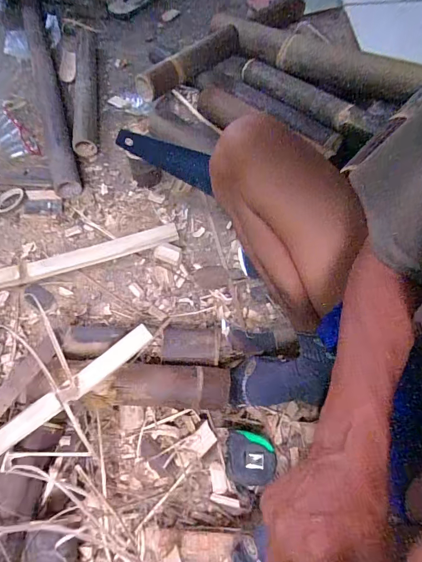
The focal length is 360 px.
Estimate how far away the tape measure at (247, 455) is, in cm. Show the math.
Edge pixels: (249, 431), (249, 487)
Real size ≈ 9.2 cm
Size in the image = 487 − 431 = 56 px
Depth = focal length × real size / size in the image = 360 × 9.2 / 56 = 59.1 cm
